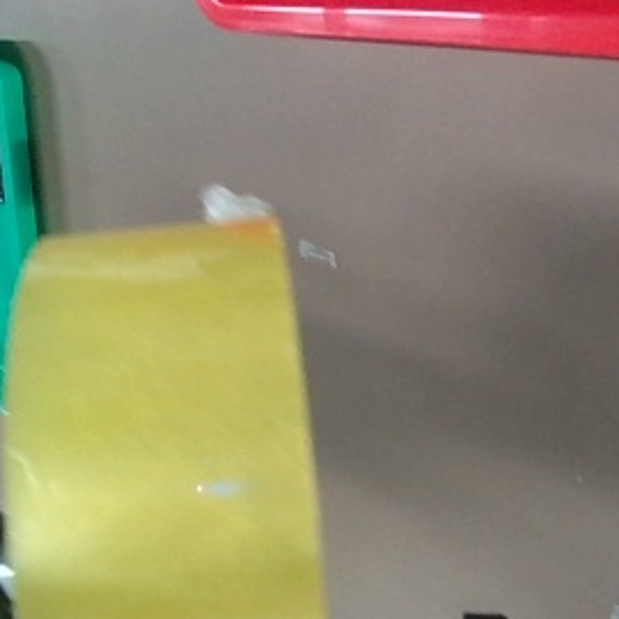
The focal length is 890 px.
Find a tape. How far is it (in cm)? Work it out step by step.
Pixel: (166, 491)
Edges: (3, 501), (315, 468)
Size in the image = √((315 − 3)² + (501 − 468)²) = 314 px
Real size ≈ 5.5 cm
Depth = focal length × real size ÷ size in the image = 890 × 5.5 ÷ 314 = 15.6 cm
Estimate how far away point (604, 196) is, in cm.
35.5
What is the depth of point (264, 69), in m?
0.487
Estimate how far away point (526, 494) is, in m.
0.419
